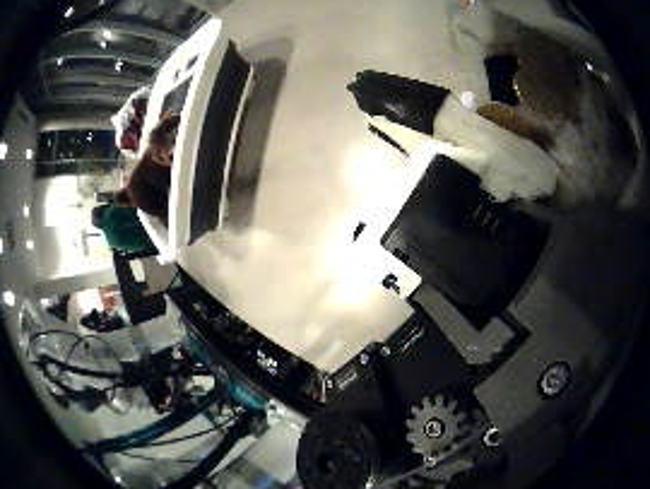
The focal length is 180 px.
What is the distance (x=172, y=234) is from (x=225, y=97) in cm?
21.0

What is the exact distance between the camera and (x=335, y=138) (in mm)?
200

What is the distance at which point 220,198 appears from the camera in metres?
0.274

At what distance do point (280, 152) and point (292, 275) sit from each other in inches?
7.23

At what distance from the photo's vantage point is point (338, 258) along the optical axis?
23.2 cm

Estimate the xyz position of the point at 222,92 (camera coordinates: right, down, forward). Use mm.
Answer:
(-147, -212, 180)

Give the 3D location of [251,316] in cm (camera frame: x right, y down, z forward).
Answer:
(-14.6, 14.8, 34.2)

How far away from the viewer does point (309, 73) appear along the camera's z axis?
0.192 m

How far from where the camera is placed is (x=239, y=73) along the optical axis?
0.186 metres

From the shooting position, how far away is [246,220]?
11.66 inches

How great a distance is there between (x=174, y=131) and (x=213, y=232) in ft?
0.727

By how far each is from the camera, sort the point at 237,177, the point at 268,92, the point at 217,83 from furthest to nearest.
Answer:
the point at 237,177
the point at 268,92
the point at 217,83

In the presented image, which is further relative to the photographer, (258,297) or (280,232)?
(258,297)

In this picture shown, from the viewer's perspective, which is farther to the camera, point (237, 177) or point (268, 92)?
point (237, 177)

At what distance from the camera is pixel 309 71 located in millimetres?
191

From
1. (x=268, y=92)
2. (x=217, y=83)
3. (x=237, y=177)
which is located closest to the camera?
(x=217, y=83)

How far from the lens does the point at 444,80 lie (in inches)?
4.98

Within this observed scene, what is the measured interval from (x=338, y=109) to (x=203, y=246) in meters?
0.408

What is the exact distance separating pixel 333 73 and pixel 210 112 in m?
0.177

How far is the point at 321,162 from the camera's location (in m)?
0.215

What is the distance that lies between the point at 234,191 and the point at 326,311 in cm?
25.7

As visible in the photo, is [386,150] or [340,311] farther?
[340,311]

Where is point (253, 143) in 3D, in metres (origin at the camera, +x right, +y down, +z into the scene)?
(-0.118, -0.165, 0.259)
